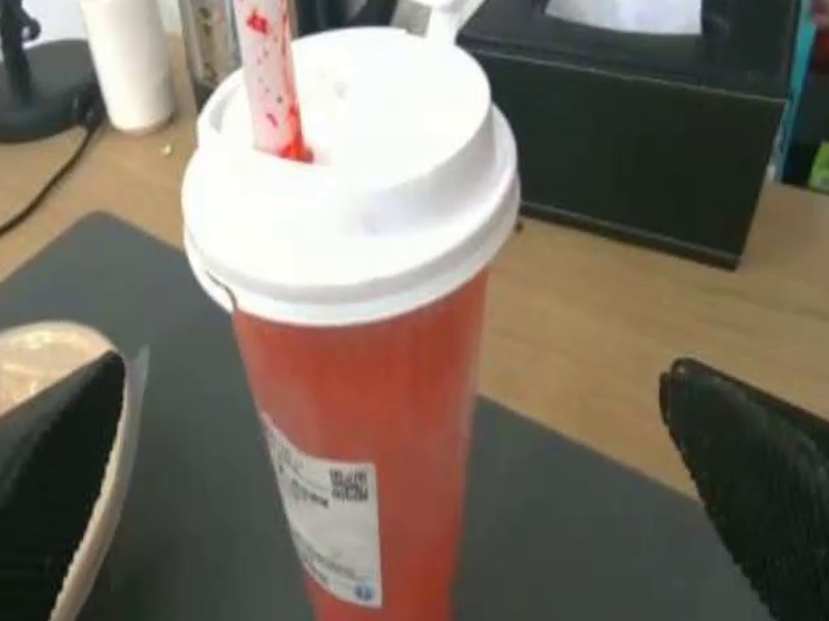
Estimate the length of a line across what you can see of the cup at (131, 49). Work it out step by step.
True span ~ 6.6 cm
Opposite edges: (93, 58), (167, 42)
Span in pixels = sqrt((167 - 93)**2 + (58 - 42)**2) = 76 px
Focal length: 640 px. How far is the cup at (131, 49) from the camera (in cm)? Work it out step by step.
Distance from the camera = focal length * true span / span in pixels = 640 * 6.6 / 76 = 55.6 cm
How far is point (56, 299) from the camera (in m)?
0.468
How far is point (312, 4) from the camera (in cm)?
53.2
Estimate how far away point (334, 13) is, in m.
0.548
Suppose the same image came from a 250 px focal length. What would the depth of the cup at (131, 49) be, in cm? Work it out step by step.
Distance from the camera = focal length * true span / span in pixels = 250 * 6.6 / 76 = 21.7 cm
